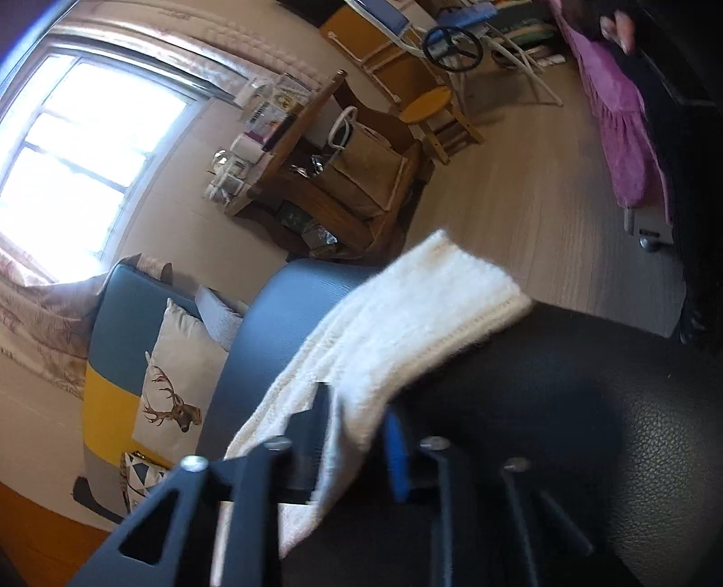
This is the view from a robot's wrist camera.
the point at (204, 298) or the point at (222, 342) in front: The point at (222, 342)
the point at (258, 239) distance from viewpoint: 108.0cm
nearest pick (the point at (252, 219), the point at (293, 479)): The point at (293, 479)
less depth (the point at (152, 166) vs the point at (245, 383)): The point at (245, 383)
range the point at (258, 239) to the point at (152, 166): 61.8cm
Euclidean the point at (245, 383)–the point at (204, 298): 53.1cm
